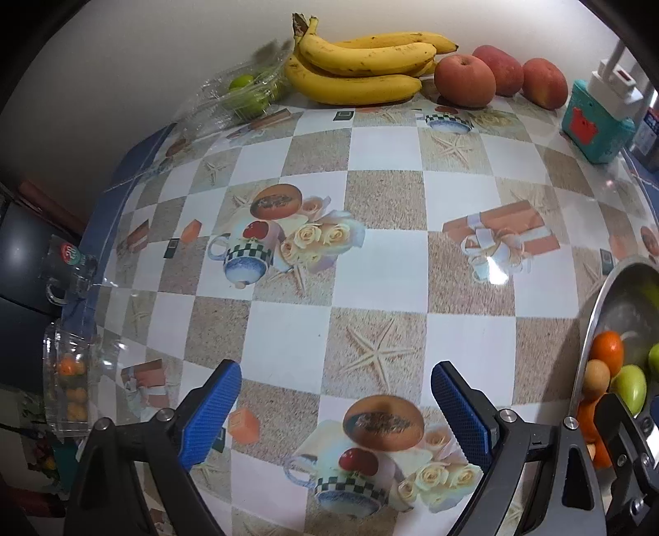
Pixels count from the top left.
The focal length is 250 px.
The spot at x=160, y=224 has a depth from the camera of 264 mm.
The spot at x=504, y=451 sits 50 mm from the camera.
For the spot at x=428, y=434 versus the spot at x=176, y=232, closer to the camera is the spot at x=428, y=434.
